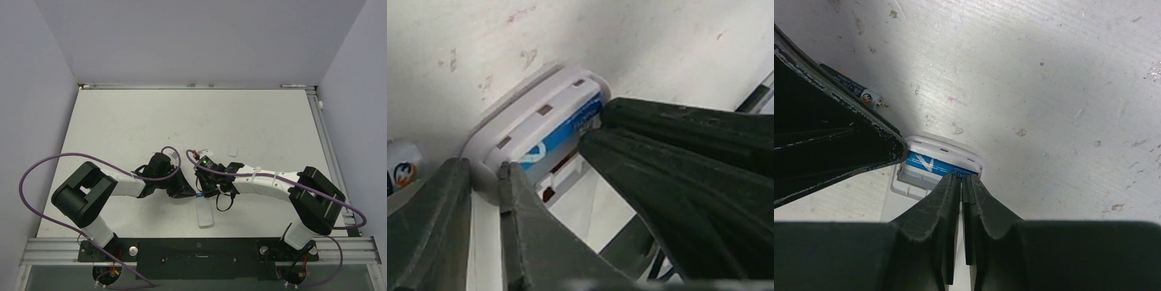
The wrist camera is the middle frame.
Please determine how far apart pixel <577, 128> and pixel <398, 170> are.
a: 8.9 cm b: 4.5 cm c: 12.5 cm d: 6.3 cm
d
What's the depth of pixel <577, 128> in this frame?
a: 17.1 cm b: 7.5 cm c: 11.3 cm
a
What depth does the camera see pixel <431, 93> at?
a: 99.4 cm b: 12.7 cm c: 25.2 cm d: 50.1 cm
b
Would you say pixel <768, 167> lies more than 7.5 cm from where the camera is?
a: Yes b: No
a
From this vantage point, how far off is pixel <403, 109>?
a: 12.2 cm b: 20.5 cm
a
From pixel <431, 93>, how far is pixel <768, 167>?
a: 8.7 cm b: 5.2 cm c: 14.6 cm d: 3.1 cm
a
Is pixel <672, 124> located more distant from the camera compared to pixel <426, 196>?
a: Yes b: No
a
